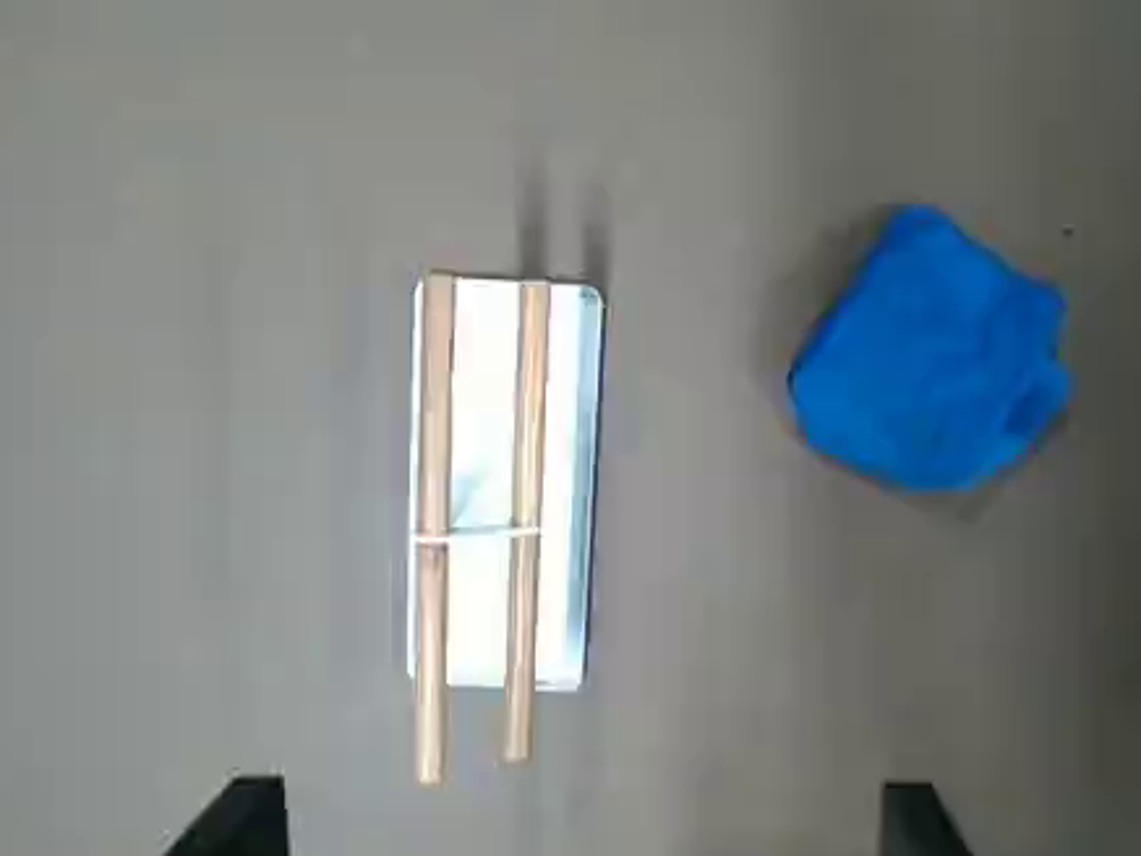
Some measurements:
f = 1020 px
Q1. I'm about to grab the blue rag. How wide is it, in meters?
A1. 0.137 meters.

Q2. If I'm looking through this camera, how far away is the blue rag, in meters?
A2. 0.575 meters.

